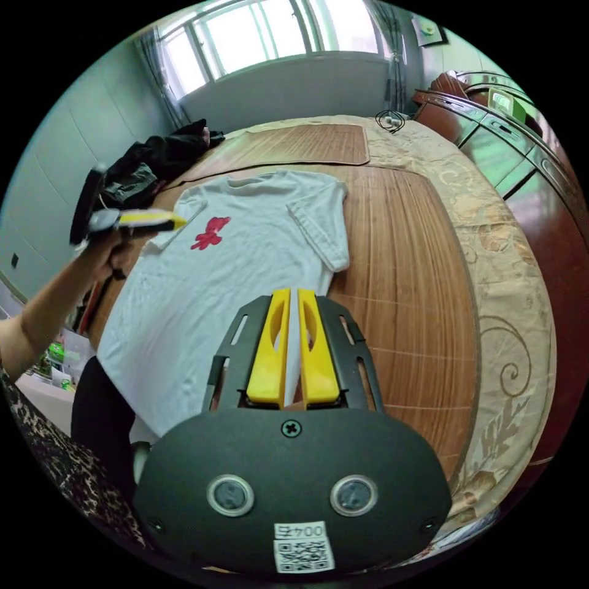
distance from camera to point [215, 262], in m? 0.364 m.
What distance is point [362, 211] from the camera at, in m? 0.364 m.
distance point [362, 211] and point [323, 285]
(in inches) 9.0 in.
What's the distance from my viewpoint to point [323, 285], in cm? 29.2 cm.
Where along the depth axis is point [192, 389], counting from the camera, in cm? 24.8 cm.
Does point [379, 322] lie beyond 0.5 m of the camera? No.
